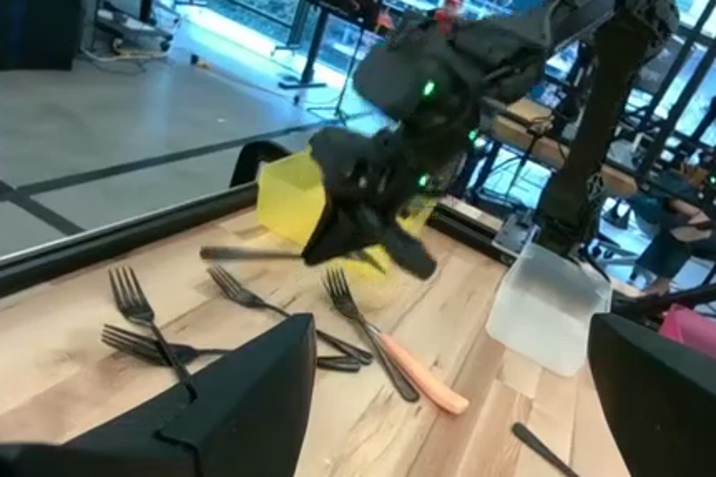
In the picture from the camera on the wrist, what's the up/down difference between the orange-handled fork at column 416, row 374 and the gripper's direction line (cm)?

I'd say 22.3 centimetres down.

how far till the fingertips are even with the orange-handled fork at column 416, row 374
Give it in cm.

About 32.4 centimetres along the axis.

